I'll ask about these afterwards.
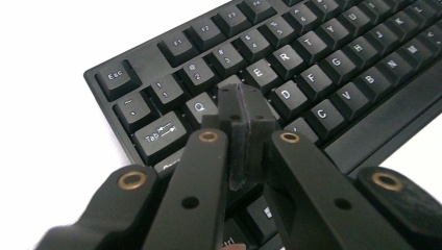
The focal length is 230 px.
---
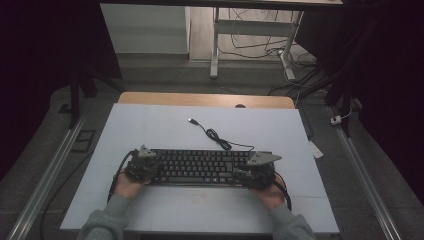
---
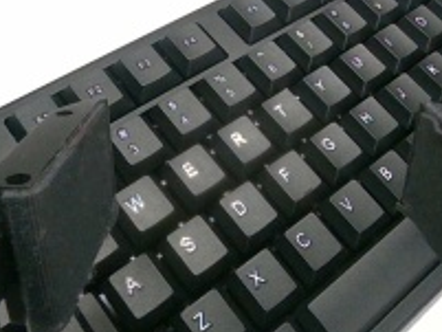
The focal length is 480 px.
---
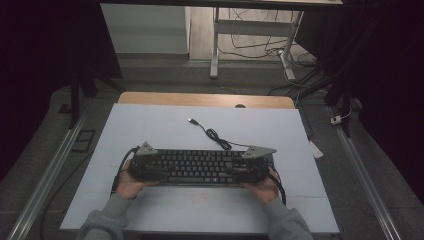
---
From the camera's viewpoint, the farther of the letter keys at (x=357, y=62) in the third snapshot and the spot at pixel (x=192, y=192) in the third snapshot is the letter keys at (x=357, y=62) in the third snapshot.
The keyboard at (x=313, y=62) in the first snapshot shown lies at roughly 5.1in from the camera.
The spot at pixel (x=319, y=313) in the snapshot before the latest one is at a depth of 5.1in.
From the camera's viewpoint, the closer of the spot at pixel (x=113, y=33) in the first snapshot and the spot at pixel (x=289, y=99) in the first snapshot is the spot at pixel (x=289, y=99) in the first snapshot.
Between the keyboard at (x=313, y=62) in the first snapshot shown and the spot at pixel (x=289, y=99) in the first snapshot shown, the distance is 1.2in.
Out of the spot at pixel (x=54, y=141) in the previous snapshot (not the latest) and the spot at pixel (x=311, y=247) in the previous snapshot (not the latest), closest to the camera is the spot at pixel (x=54, y=141) in the previous snapshot (not the latest).
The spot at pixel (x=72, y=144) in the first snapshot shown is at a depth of 4.9in.
